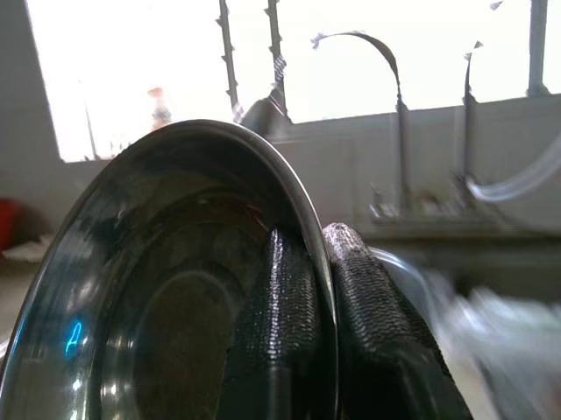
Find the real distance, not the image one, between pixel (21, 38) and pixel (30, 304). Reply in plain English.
Looks like 39.5 inches.
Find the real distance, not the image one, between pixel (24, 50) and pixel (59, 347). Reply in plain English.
Looks like 39.6 inches.
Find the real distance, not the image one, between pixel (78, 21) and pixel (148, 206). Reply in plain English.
Looks like 37.9 inches.
